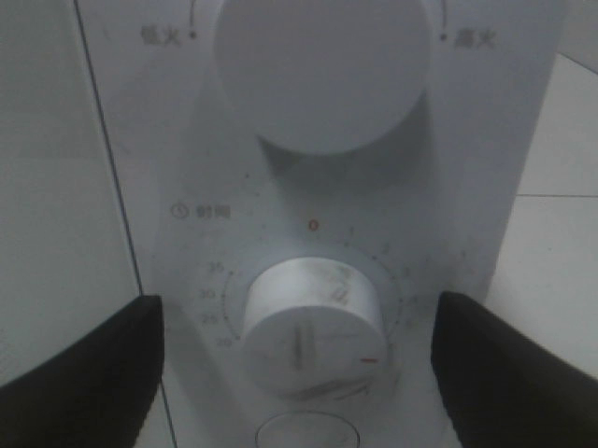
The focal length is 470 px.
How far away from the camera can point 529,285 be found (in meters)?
0.312

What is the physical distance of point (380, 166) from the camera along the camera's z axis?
106 millimetres

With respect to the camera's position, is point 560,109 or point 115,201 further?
point 560,109

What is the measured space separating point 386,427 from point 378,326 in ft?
0.206

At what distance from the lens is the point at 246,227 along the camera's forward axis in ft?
0.379

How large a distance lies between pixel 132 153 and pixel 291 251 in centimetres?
4.5

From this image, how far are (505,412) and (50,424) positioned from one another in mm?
76

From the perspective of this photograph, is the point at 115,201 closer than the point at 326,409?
Yes

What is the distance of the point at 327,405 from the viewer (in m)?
0.152

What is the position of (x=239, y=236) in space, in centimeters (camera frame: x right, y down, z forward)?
(-1.5, 0.8, 11.7)

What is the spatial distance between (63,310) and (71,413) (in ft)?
0.226

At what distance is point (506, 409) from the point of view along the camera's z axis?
0.086m

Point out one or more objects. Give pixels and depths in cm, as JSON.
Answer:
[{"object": "timer knob", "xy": [313, 332], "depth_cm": 11.2}]

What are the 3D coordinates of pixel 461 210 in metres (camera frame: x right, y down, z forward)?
(0.039, 0.001, 0.112)

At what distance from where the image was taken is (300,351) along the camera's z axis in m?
0.115

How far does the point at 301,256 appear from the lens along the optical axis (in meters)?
0.120

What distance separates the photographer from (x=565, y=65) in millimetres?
773

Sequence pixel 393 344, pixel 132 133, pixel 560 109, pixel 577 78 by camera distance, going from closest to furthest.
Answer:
pixel 132 133
pixel 393 344
pixel 560 109
pixel 577 78
